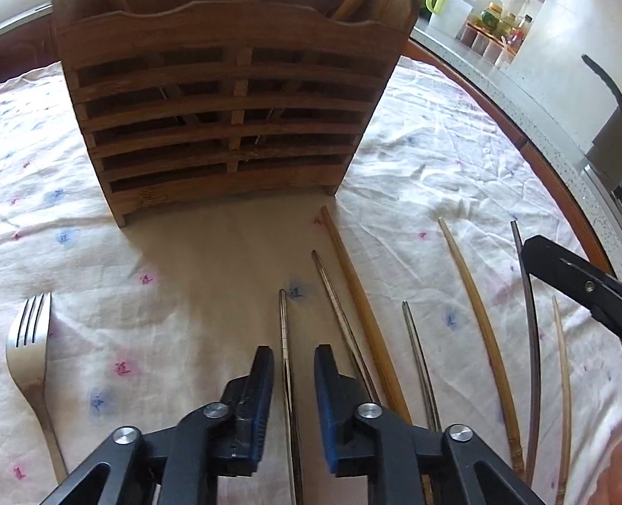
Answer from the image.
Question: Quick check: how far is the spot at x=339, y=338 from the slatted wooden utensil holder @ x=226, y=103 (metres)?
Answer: 0.121 m

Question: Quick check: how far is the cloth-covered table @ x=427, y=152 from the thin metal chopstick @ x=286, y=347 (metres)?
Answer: 0.235 m

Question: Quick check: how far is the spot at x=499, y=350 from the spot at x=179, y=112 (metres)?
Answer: 0.222 m

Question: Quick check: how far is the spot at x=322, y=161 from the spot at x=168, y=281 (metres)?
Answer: 0.108 m

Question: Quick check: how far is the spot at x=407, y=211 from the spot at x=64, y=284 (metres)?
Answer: 0.222 m

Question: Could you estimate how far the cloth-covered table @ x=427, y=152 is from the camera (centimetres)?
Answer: 27.0 cm

